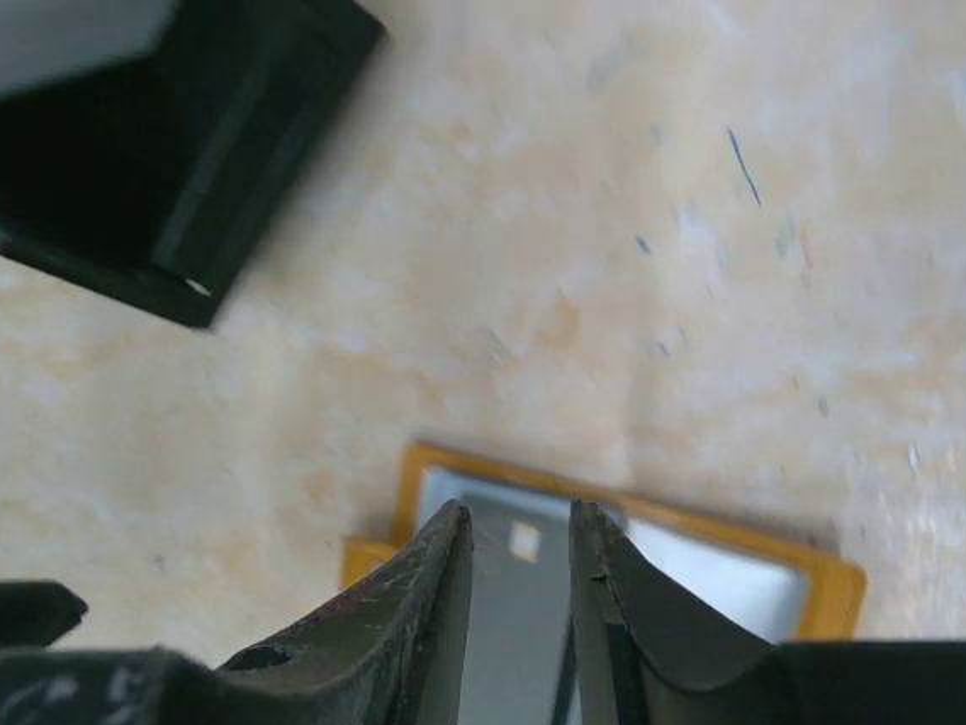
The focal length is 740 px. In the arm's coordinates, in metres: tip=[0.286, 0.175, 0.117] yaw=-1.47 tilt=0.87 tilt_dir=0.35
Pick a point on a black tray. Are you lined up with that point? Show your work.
Black tray: pixel (114, 177)
Spot straight below the gripper: (613, 464)
Offset right in the picture ≈ -0.161 m
Offset up in the picture ≈ 0.096 m
Picture right, in the arm's axes = (cos(yaw), sin(yaw)) = (cos(-1.47), sin(-1.47)) = (0.101, -0.995)
Picture up, in the arm's axes = (-sin(yaw), cos(yaw)) = (0.995, 0.101)
Move = offset right × picture right + offset up × picture up = -0.161 × (0.101, -0.995) + 0.096 × (0.995, 0.101) = (0.079, 0.170) m
Target = tip + move = (0.286, 0.175) + (0.079, 0.170) = (0.365, 0.345) m
Distance to move = √(0.079² + 0.170²) = 0.187 m
Lined up (within 0.02 m)? 0.187 ≥ 0.02, so no
